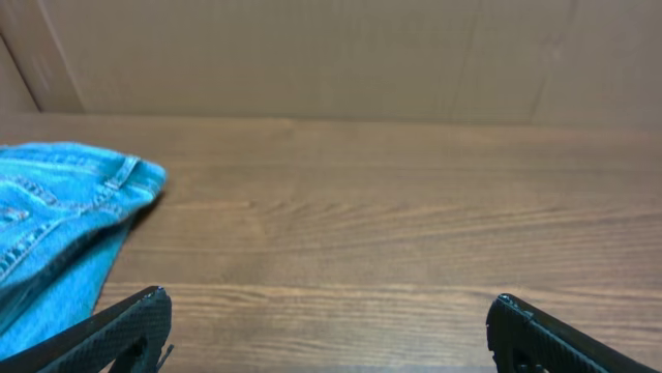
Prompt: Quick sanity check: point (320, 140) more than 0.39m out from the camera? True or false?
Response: true

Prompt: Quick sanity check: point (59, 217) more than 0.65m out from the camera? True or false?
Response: false

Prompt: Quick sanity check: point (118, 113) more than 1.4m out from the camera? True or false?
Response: false

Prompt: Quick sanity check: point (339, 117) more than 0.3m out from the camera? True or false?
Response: true

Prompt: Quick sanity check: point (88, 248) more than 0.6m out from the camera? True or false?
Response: false

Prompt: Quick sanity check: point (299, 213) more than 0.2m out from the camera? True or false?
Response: true

